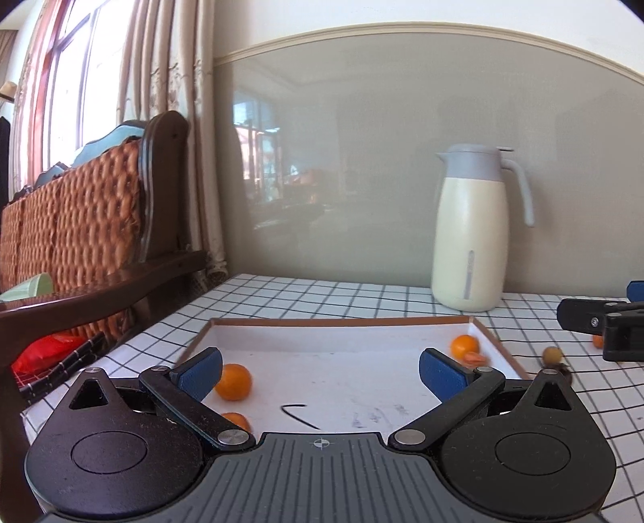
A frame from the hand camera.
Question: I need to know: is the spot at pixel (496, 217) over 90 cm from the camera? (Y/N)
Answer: N.

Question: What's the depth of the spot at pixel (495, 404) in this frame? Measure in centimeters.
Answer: 8.1 cm.

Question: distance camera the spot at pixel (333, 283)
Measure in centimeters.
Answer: 62.3 cm.

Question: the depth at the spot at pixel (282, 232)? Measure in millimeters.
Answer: 686 mm.

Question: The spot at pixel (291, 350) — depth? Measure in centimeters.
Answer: 36.8 cm.

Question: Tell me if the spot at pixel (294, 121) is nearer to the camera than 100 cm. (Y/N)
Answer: Y.

